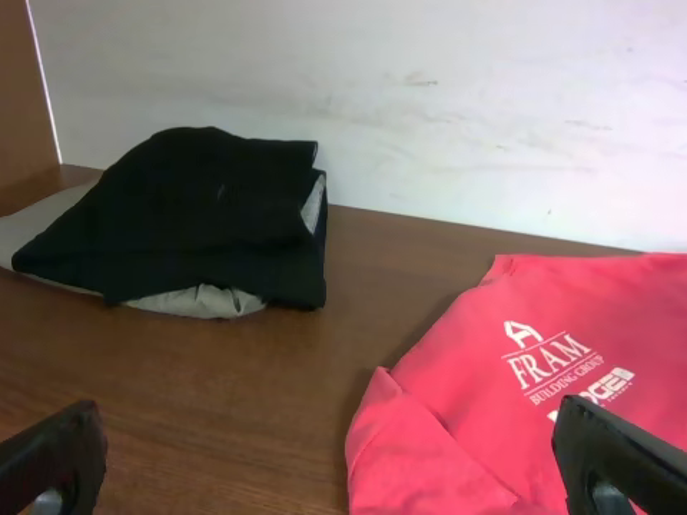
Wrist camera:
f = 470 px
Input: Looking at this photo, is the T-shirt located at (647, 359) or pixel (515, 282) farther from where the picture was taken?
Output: pixel (515, 282)
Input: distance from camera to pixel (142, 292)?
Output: 38.5 cm
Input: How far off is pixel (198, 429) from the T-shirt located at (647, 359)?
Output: 36.9 cm
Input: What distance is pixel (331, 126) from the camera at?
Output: 59.1 cm
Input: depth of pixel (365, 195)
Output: 62.5 cm
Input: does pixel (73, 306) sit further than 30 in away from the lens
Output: no
